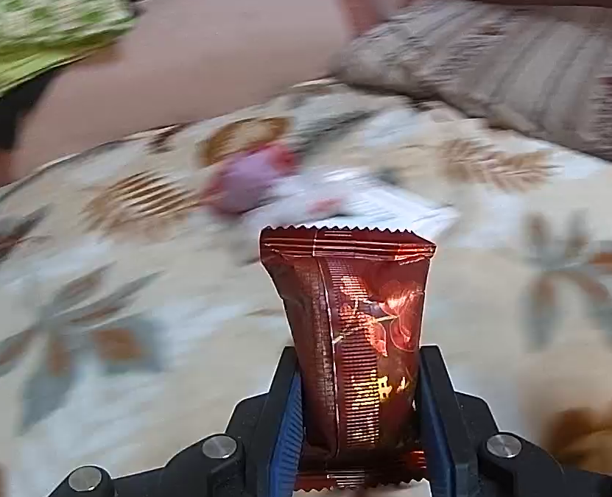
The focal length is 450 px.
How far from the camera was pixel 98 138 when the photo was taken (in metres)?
0.605

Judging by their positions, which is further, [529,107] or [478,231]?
[529,107]

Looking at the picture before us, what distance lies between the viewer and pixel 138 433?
0.216 meters

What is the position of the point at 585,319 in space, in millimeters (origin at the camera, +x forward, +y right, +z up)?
(255, 182, -48)

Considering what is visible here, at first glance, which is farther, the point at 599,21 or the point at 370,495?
the point at 599,21

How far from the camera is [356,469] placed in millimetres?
103

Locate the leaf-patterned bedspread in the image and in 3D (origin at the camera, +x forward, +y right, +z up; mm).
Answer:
(18, 342), at (270, -206, -66)

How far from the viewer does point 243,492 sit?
0.072m

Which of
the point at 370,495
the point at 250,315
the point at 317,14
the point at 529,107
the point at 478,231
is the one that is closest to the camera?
the point at 370,495

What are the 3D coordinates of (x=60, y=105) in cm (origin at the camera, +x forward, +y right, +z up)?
(56.4, -36.1, 20.1)

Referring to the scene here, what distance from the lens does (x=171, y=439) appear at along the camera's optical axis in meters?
0.213

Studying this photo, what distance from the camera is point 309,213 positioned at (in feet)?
1.142

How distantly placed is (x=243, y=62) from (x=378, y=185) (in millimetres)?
392

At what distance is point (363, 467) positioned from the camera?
4.08 inches

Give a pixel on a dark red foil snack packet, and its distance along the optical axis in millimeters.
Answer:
(357, 328), 104 millimeters

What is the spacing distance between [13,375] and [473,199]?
1.318 feet

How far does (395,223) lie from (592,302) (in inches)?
6.43

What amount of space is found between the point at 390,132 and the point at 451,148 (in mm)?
77

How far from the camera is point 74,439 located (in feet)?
0.690

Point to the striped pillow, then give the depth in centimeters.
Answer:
[585, 85], 48.8 centimeters
